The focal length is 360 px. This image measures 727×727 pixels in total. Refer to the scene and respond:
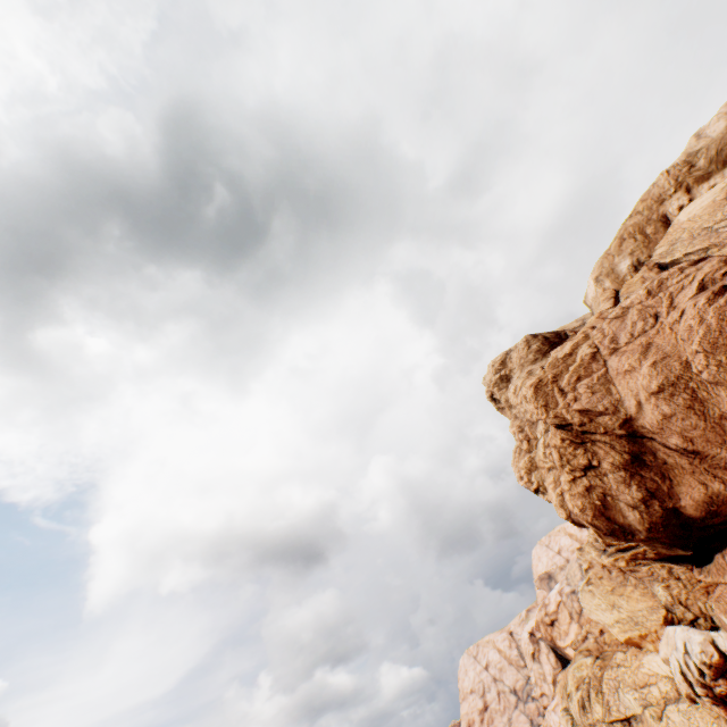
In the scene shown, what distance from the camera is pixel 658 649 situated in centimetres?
5722

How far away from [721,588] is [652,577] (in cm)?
1057

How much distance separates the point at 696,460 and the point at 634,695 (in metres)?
64.7

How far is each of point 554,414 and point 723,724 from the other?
58.6 metres

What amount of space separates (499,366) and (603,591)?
5475cm

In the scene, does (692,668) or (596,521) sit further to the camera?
(692,668)

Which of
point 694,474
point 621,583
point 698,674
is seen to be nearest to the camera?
point 694,474

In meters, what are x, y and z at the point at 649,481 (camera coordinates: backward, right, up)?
(-19.95, 15.68, -6.45)

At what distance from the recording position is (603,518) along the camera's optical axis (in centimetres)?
2194

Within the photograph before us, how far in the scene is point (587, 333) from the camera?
24062mm

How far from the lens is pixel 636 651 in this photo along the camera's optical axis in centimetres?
6016

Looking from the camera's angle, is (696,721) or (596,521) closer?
(596,521)

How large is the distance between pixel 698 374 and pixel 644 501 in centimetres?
767

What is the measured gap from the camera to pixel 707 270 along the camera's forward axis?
18.5m

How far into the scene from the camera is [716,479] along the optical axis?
695 inches

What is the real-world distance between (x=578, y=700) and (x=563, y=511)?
64.6 meters

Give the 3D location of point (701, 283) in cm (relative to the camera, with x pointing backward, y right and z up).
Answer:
(-1828, 1700, 403)

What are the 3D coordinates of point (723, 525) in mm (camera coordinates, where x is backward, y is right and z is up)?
(-18797, 18591, -8370)

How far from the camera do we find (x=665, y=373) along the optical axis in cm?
1830

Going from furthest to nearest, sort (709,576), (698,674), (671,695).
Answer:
(671,695)
(698,674)
(709,576)

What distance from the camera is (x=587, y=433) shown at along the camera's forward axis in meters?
22.0

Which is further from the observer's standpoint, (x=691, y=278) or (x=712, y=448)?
(x=691, y=278)

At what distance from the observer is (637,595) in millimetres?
58094
